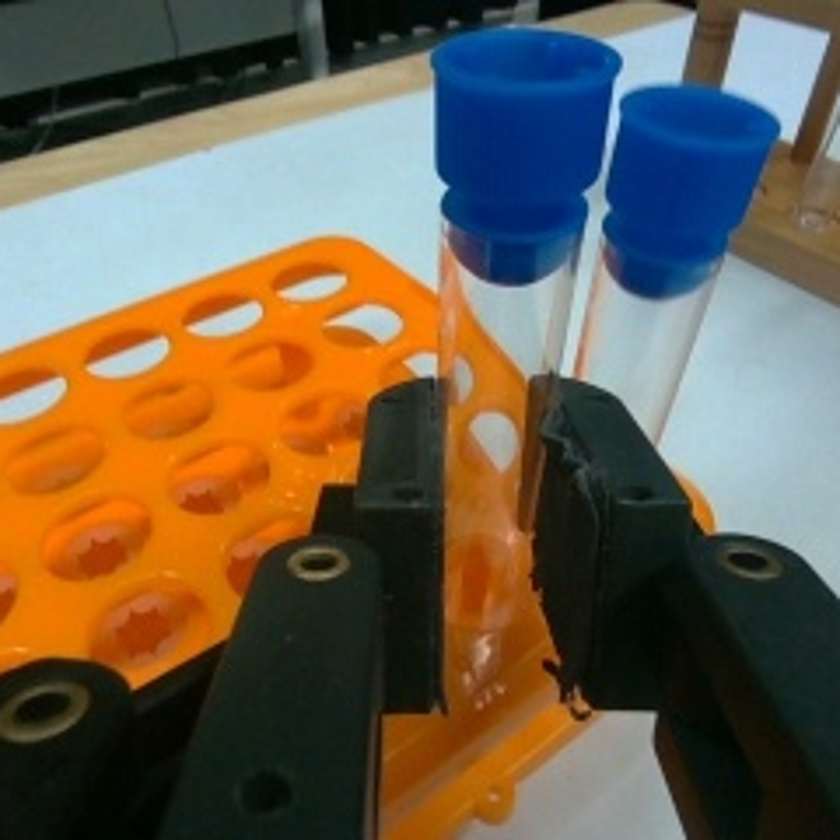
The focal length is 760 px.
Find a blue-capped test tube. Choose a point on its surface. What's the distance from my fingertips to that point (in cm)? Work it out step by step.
Where the fingertips would meet: at (481, 471), depth ≈ 11.4 cm
Blue-capped test tube: at (698, 134), depth ≈ 7.6 cm
Ahead = object depth − fingertip depth = 7.6 − 11.4 = -3.8 cm
Right of the fingertips ≈ 1.9 cm
Down from the fingertips ≈ -3.6 cm
Total distance = √(ahead² + right² + down²) = √((-3.8)² + 1.9² + (-3.6)²) = 5.6 cm
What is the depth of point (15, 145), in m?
1.747
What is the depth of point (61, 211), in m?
0.308
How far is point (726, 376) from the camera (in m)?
0.226
